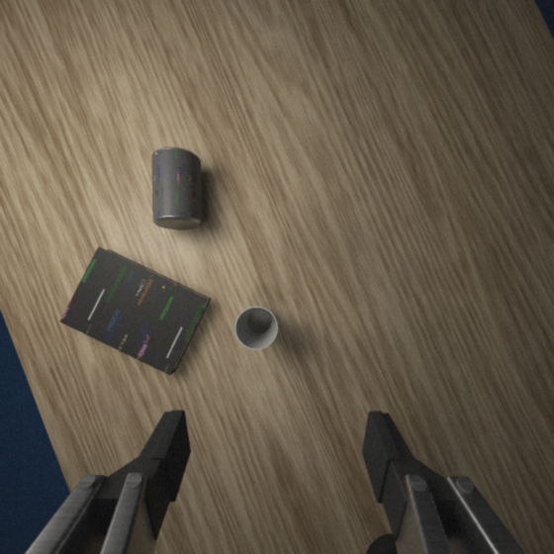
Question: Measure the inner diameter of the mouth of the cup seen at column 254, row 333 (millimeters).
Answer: 56

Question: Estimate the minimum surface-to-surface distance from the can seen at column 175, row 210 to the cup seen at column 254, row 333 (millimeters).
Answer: 156

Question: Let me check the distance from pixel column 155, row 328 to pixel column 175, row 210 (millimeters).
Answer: 189

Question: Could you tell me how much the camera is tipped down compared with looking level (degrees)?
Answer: 87

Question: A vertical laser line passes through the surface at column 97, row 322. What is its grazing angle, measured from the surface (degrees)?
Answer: 90

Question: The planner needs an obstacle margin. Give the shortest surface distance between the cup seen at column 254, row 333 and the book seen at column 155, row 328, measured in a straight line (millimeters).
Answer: 66

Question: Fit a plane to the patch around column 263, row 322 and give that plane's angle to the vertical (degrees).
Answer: 90

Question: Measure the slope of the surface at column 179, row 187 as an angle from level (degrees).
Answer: 23

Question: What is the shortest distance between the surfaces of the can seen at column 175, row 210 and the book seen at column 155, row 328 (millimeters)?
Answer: 71

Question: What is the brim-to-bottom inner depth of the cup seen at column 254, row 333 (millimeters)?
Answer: 83

